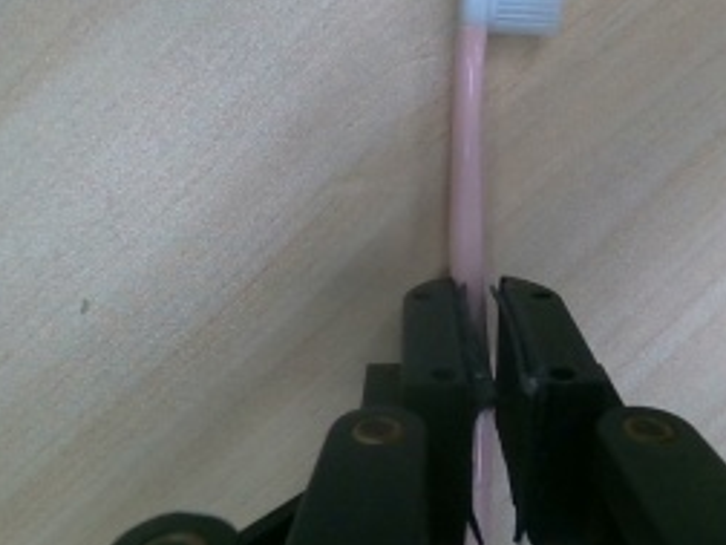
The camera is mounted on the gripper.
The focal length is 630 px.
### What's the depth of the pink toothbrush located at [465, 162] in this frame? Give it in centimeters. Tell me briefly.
In camera coordinates, the pink toothbrush located at [465, 162] has a depth of 10.9 centimeters.

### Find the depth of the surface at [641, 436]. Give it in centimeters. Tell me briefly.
The camera sees the surface at [641, 436] at a depth of 6.6 centimeters.

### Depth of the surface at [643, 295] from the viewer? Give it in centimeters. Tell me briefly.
The camera is separated from the surface at [643, 295] by 11.6 centimeters.

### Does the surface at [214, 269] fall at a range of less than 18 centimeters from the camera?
Yes.

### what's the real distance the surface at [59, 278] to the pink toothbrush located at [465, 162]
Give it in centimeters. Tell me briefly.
The surface at [59, 278] and the pink toothbrush located at [465, 162] are 7.2 centimeters apart.

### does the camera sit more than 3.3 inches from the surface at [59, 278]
Yes.

